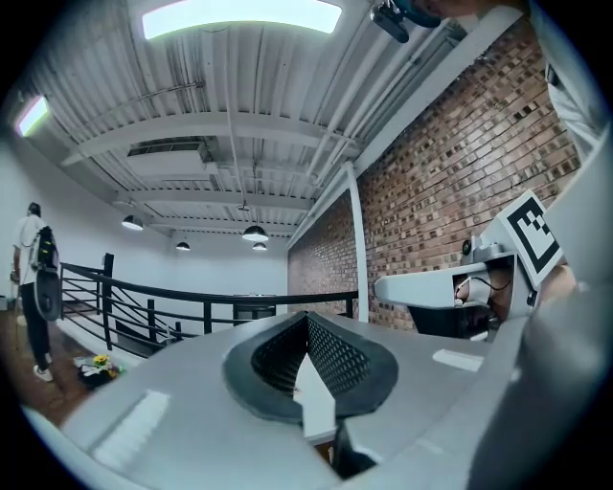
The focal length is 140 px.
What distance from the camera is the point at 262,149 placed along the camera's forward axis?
1.934 metres

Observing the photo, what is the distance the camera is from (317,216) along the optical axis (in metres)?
3.117

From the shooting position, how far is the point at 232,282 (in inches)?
197.43

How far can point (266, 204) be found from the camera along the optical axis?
10.249ft

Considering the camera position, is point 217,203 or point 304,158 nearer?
point 304,158

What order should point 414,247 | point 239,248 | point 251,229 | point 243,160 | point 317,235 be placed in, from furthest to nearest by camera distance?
point 239,248 → point 317,235 → point 251,229 → point 243,160 → point 414,247

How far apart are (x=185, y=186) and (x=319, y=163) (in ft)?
9.614

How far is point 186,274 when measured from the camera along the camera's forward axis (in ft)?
15.010

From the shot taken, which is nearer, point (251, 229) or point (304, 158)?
point (304, 158)

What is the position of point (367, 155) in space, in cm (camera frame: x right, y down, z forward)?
(73.4, -107.1, 151.8)

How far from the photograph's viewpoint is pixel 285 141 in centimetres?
148.2

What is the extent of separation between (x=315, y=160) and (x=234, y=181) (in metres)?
1.859

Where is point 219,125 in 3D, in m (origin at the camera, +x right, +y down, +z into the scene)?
(-0.938, -1.281, 1.168)

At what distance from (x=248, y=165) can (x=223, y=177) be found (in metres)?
0.918

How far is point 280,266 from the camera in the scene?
5.655m

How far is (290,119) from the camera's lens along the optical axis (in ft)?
4.717

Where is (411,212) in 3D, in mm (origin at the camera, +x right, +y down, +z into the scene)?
(834, -247, 995)

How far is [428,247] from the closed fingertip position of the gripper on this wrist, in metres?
1.128

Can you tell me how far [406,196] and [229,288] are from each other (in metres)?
5.787

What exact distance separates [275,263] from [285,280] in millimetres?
804

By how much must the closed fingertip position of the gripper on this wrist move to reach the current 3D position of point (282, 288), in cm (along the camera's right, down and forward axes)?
(-97.4, 172.1, 543.0)

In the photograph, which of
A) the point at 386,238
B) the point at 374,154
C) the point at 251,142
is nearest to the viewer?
the point at 386,238

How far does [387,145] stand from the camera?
1193 millimetres

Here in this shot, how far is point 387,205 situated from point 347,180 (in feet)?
2.870

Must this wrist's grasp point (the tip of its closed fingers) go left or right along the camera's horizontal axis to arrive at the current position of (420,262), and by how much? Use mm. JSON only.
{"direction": "right", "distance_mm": 833}

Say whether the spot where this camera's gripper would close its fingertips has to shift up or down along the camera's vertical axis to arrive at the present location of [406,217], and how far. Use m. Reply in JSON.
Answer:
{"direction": "up", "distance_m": 0.269}

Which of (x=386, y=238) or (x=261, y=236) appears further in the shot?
(x=261, y=236)
